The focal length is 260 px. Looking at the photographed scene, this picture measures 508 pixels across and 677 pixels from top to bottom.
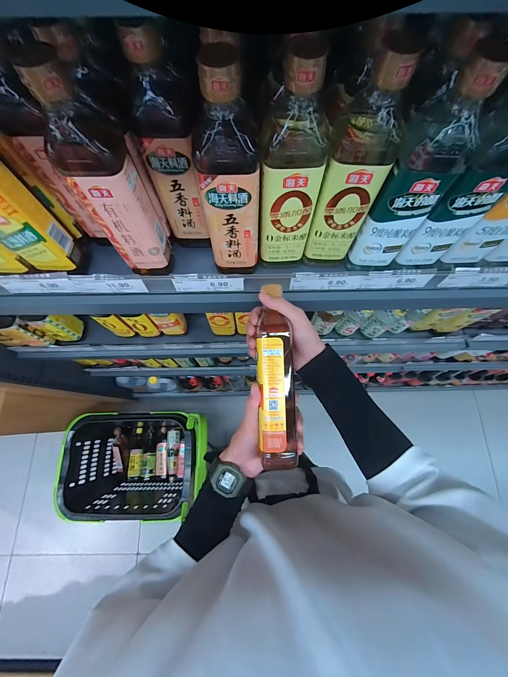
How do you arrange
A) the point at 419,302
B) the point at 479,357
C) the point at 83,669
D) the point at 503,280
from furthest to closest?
1. the point at 479,357
2. the point at 419,302
3. the point at 503,280
4. the point at 83,669

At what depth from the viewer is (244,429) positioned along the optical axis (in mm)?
353

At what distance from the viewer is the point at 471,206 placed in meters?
0.285

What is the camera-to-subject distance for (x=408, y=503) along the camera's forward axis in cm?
32.0

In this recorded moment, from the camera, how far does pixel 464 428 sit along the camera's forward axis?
4.749 feet

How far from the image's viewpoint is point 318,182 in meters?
0.274

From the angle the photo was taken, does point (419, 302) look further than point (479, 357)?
No

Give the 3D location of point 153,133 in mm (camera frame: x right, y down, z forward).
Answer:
(-104, -213, 276)

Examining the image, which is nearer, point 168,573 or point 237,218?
point 237,218

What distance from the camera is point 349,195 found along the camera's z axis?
0.287m

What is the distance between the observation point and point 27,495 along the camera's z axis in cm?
135.1

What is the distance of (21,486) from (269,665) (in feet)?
5.754

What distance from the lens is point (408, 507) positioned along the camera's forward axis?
0.319 m

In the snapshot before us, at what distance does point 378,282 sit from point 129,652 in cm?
48.1

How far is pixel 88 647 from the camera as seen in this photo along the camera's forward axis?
25.4 centimetres

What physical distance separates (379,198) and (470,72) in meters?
0.108

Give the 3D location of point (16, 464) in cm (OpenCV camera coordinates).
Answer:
(-127.9, 68.1, 142.6)

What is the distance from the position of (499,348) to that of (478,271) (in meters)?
0.655

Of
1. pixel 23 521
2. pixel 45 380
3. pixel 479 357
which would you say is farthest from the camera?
pixel 23 521

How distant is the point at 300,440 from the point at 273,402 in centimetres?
6.5

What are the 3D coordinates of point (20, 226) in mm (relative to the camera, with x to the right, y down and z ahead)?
(-266, -128, 302)

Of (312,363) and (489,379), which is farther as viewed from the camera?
(489,379)

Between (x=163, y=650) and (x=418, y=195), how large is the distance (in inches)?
19.00
